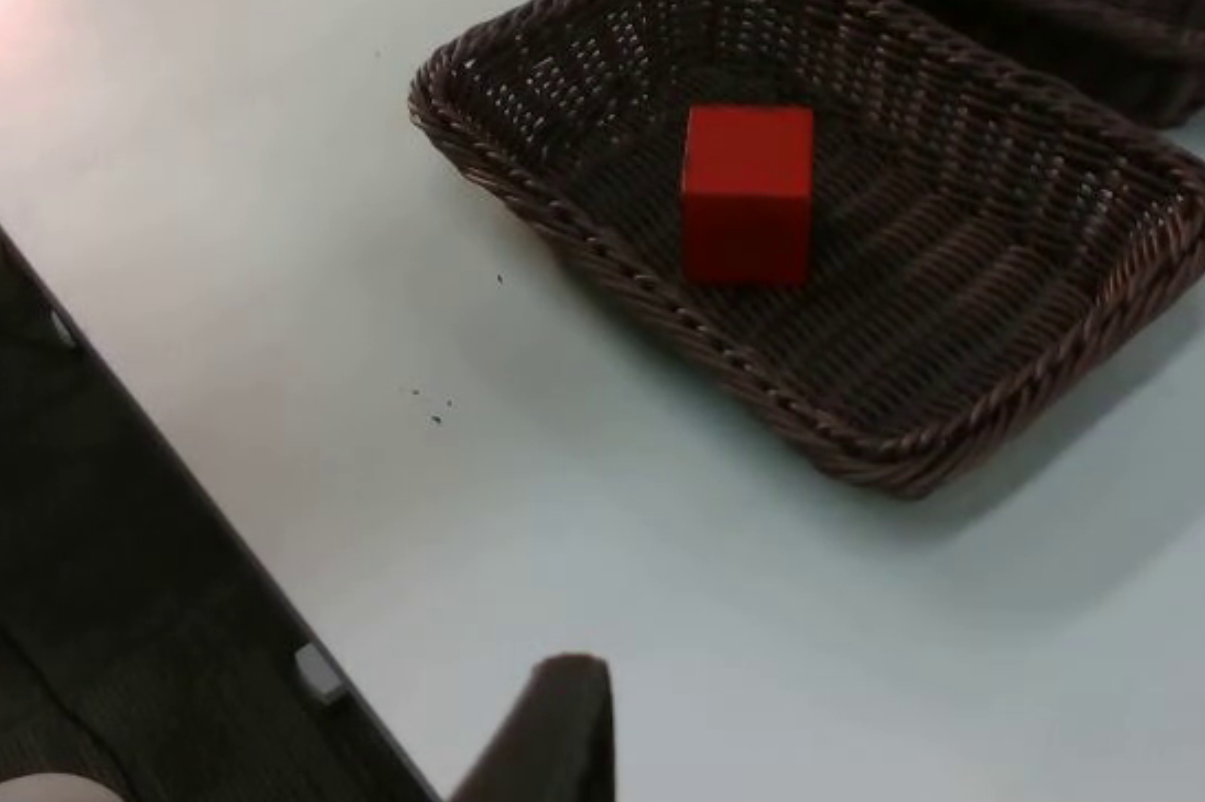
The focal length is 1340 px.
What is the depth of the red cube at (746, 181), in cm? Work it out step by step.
True size ≈ 6.8 cm
Endpoints: (746, 106), (746, 283)
Apparent size = 283 - 106 = 177 px
Depth = focal length × true size / apparent size = 1340 × 6.8 / 177 = 51.5 cm
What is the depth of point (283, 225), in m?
0.584
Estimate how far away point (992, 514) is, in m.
0.468
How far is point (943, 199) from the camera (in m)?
0.556
